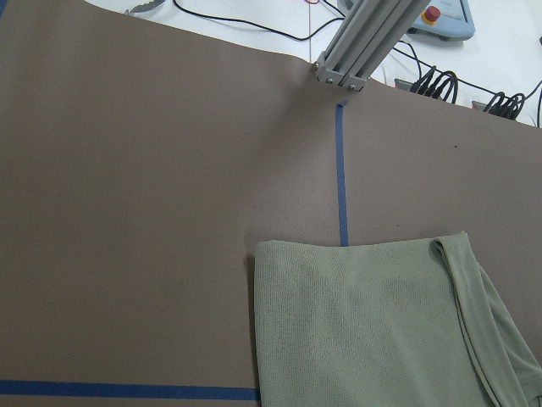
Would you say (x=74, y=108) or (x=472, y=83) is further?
(x=472, y=83)

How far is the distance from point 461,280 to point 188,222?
12.74 inches

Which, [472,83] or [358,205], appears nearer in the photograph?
[358,205]

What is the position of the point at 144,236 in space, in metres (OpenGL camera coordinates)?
(-0.120, -0.029, -0.374)

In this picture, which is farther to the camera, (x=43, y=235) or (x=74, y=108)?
(x=74, y=108)

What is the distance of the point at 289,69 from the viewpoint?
1.684ft

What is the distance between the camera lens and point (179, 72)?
457mm

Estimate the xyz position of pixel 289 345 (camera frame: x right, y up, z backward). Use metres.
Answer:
(0.017, -0.132, -0.374)

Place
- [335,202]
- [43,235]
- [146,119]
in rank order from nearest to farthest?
1. [43,235]
2. [146,119]
3. [335,202]

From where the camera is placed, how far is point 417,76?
0.75 meters

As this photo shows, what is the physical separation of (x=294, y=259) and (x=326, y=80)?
251 millimetres

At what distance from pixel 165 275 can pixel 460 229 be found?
1.217 ft

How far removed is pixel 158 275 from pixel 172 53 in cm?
26.3

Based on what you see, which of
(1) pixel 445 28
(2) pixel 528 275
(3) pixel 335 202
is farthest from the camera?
(1) pixel 445 28

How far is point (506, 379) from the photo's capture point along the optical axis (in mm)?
431

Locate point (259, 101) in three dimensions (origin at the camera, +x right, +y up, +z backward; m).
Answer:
(-0.014, 0.127, -0.478)

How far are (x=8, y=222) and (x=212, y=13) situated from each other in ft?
1.57

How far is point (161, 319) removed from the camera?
0.35 meters

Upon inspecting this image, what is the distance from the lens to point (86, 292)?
0.34 meters

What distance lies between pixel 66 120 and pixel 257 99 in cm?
21.2

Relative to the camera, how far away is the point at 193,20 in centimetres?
63.8

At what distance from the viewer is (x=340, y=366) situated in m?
0.38

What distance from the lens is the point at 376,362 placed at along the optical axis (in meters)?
0.40
